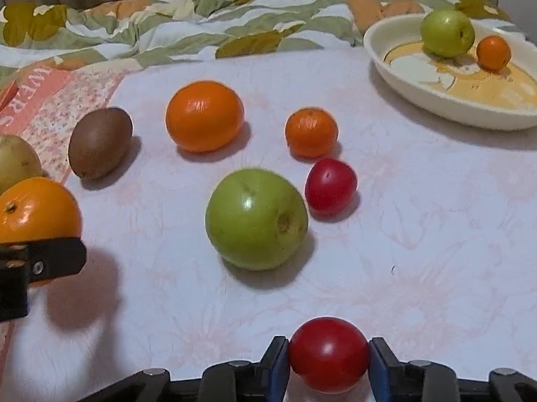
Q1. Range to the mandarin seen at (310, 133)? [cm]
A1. 24.9 centimeters

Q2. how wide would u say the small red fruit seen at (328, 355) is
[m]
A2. 0.029 meters

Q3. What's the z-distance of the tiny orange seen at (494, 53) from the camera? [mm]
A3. 324 millimeters

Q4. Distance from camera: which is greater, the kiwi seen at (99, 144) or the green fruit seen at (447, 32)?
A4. the green fruit

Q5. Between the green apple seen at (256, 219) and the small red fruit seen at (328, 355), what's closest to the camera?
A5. the small red fruit

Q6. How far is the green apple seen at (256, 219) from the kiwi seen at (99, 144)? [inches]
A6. 6.2 inches

